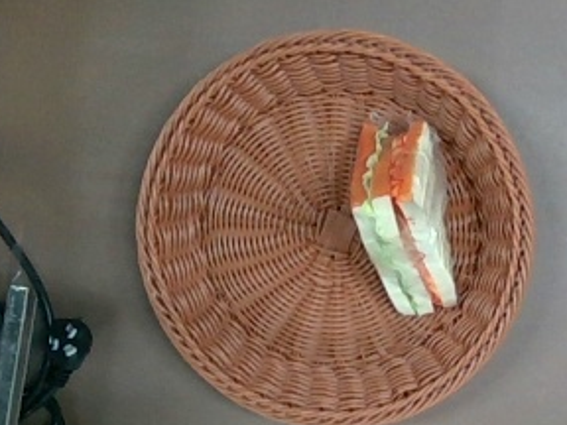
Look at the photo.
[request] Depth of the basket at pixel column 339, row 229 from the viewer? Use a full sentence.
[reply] The basket at pixel column 339, row 229 appears at a camera distance of 60.2 centimetres.
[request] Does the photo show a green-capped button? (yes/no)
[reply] No.
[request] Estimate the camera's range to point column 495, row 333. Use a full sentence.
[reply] Point column 495, row 333 is at a depth of 54.9 centimetres.
